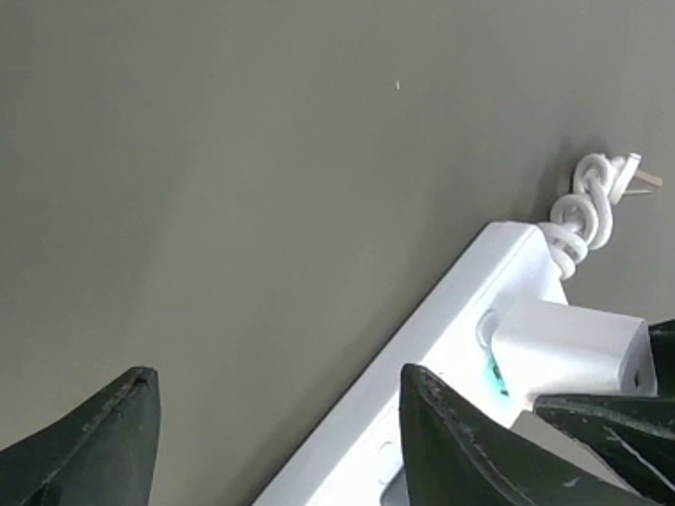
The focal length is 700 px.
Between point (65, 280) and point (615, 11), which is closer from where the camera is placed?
point (65, 280)

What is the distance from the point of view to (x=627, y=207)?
18.98 inches

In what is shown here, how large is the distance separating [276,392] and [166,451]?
0.055 meters

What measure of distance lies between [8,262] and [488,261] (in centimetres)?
21.9

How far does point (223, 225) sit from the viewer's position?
26.8 centimetres

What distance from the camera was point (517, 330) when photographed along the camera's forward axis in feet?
1.038

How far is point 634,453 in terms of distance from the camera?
0.286 metres

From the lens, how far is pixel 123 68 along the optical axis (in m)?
0.236

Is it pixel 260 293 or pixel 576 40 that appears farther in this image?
pixel 576 40

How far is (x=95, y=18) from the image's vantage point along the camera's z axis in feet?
0.746

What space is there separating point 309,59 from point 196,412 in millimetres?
150

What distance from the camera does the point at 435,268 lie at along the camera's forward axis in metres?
0.353

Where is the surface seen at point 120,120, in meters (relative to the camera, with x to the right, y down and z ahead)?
(-0.075, -0.046, 0.236)

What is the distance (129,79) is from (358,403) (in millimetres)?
162

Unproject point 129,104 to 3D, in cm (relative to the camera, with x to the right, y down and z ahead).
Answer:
(-7.2, -5.1, 23.8)

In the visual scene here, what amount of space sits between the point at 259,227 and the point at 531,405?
0.151 meters

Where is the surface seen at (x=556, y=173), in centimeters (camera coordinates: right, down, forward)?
(12.6, -4.5, 41.9)

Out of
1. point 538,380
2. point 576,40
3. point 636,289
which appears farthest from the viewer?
point 636,289

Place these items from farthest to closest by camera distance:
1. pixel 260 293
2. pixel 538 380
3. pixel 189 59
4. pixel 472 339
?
pixel 472 339 → pixel 538 380 → pixel 260 293 → pixel 189 59

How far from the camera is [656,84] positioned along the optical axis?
0.491 metres

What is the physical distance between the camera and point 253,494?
0.288 meters

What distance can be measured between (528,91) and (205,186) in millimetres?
211

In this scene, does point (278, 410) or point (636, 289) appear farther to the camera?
point (636, 289)
